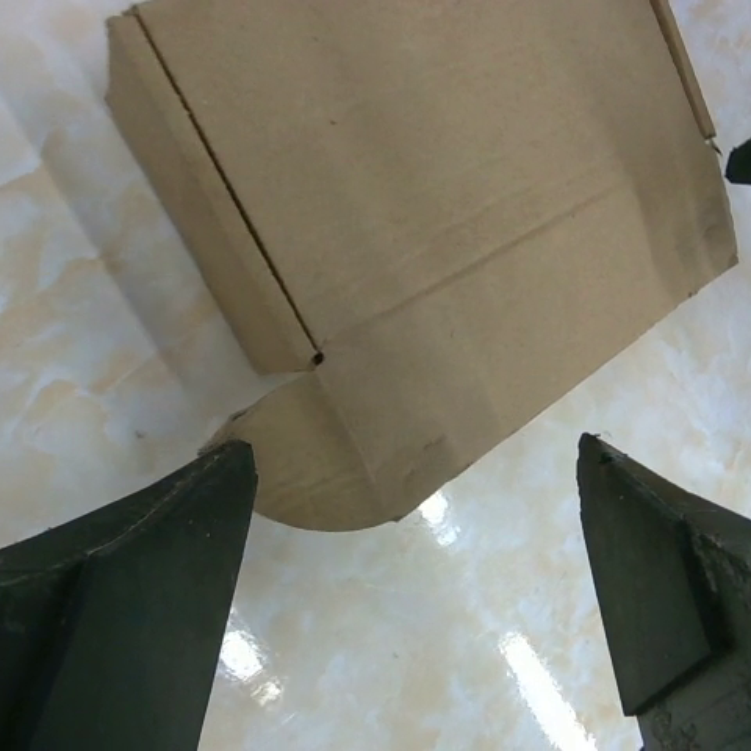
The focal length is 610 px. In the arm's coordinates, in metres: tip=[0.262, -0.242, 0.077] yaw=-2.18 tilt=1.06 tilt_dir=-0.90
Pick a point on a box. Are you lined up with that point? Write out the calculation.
Box: pixel (437, 204)
Spot straight below the gripper: (389, 454)
Gap right in the picture ≈ 0.012 m
Gap up in the picture ≈ 0.070 m
Picture right, in the arm's axes = (cos(yaw), sin(yaw)) = (cos(-2.18), sin(-2.18)) = (-0.572, -0.820)
Picture up, in the arm's axes = (-sin(yaw), cos(yaw)) = (0.820, -0.572)
Move = gap right × picture right + gap up × picture up = 0.012 × (-0.572, -0.820) + 0.070 × (0.820, -0.572) = (0.051, -0.050) m
Target = tip + move = (0.262, -0.242) + (0.051, -0.050) = (0.313, -0.292) m
Length of the move = √(0.051² + (-0.050)²) = 0.071 m
Lined up (within 0.02 m)? 0.071 ≥ 0.02, so no
